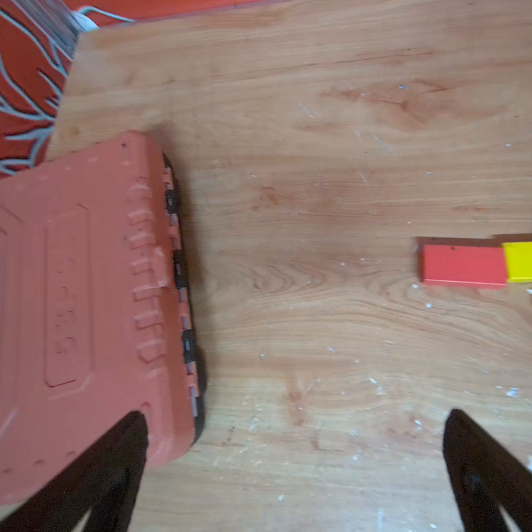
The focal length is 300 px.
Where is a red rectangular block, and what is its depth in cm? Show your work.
Pixel: (453, 264)
Endpoints: (464, 285), (466, 246)
Size in pixels = sqrt((466 - 464)^2 + (285 - 246)^2) = 39 px
Real size ≈ 3.0 cm
Depth = focal length * real size / size in pixels = 300 * 3.0 / 39 = 23.1 cm
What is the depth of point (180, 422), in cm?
21.2
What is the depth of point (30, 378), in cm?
22.7
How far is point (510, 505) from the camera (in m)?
0.066
